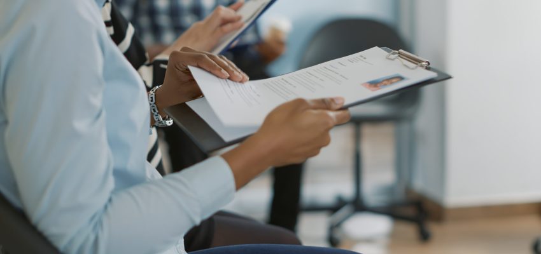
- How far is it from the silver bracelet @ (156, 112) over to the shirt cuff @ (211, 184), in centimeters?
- about 32.6 cm
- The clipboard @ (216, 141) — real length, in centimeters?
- about 29.6 cm
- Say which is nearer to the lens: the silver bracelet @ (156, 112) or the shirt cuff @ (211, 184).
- the shirt cuff
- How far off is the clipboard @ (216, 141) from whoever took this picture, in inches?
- about 35.1 in
